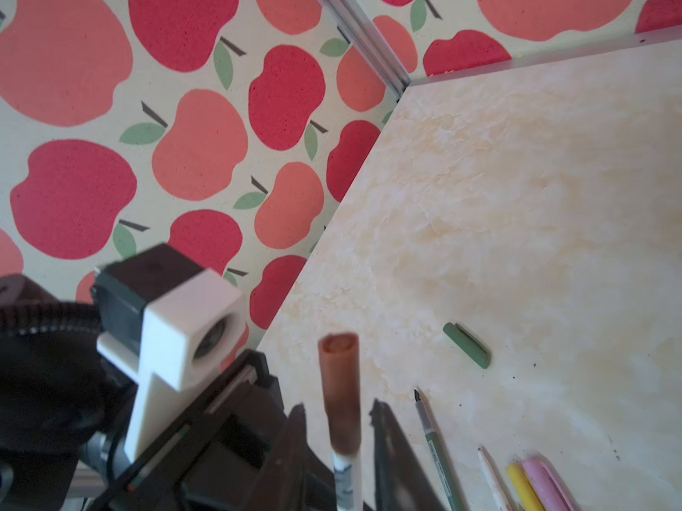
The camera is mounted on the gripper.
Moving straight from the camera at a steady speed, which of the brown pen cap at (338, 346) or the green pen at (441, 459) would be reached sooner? the brown pen cap
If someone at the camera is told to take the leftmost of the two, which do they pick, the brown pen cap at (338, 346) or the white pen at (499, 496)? the brown pen cap
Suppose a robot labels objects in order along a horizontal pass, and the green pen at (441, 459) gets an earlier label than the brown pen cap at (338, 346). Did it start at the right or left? right
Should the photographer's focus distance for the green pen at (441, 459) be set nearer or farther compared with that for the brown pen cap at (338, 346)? farther
